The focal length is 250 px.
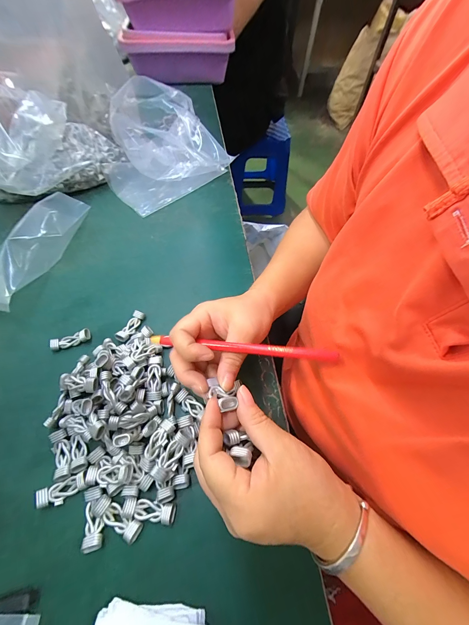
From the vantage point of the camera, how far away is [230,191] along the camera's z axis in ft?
1.544

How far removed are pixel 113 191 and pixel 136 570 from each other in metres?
0.535

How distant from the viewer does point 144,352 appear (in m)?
0.288

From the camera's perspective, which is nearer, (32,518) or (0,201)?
(32,518)

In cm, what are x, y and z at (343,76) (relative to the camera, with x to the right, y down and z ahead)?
(62.9, -135.8, 145.9)

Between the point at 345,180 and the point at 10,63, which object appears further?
the point at 10,63

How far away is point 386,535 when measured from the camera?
0.156m

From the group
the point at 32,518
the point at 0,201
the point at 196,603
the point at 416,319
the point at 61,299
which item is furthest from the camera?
the point at 0,201

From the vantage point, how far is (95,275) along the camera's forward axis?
37.9cm

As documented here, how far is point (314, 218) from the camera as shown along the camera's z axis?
0.314 metres

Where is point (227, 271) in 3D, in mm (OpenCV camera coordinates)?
(-11, -62, 381)

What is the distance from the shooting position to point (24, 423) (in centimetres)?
27.1

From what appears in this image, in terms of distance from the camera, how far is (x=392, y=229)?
0.171m

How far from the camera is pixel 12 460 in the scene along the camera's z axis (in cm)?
25.3

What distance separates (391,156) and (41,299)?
1.392ft

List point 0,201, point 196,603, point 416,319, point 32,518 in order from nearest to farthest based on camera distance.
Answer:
1. point 416,319
2. point 196,603
3. point 32,518
4. point 0,201

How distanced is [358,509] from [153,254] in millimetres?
384

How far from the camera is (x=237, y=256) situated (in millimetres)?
392

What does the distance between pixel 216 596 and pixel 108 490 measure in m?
0.123

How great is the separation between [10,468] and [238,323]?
0.877 feet

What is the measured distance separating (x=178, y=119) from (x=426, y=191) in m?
0.496

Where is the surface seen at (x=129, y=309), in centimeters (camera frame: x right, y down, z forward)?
(-14.5, -0.4, 35.0)

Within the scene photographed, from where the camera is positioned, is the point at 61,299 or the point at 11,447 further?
the point at 61,299
